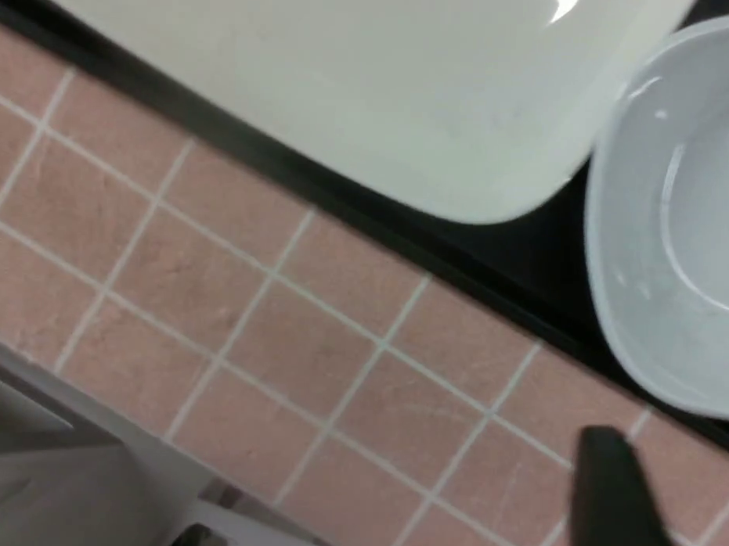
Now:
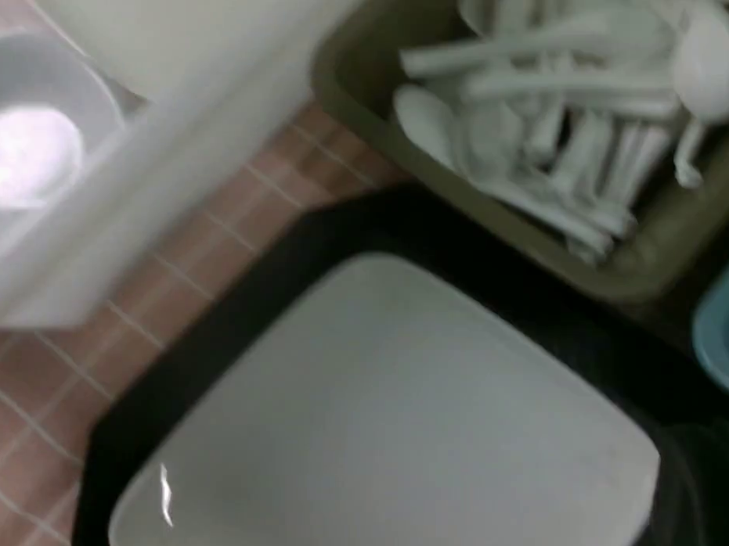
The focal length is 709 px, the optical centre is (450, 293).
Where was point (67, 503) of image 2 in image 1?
out of view
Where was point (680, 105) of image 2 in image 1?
out of view
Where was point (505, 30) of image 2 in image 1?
out of view
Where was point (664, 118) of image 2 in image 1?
out of view
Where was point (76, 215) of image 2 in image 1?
out of view
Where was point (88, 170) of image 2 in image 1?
out of view
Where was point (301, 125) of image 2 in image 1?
out of view
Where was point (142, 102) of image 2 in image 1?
out of view
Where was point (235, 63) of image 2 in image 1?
out of view
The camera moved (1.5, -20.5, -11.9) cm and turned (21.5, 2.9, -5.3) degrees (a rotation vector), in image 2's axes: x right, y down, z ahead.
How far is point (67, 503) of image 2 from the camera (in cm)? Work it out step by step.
Same point in image 1: out of view, so can't triangulate
Depth by eye ≈ 38.4 cm
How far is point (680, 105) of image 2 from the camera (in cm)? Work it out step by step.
Same point in image 1: out of view, so can't triangulate
Depth by eye ≈ 38.6 cm
